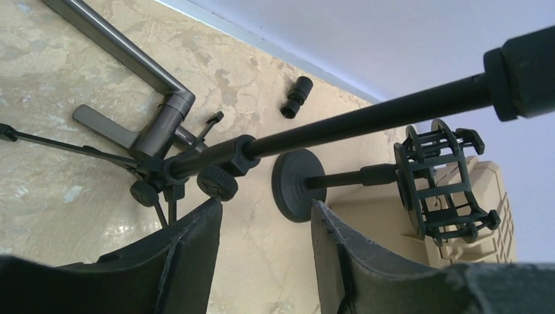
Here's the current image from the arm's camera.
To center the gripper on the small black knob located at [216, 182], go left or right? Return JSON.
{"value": "left"}

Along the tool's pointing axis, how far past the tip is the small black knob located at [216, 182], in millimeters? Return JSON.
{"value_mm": 7}

